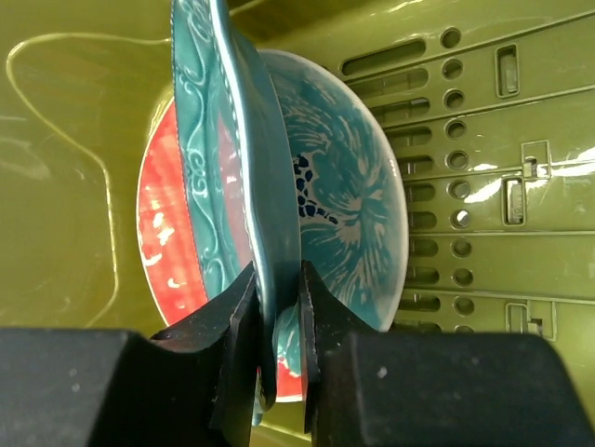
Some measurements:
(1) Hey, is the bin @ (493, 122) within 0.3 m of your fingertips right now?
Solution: yes
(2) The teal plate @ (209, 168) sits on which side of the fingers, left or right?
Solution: left
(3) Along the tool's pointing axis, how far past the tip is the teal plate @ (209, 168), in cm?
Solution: approximately 4.8 cm
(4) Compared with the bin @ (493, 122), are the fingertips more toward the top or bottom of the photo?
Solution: bottom
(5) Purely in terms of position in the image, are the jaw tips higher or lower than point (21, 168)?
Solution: lower
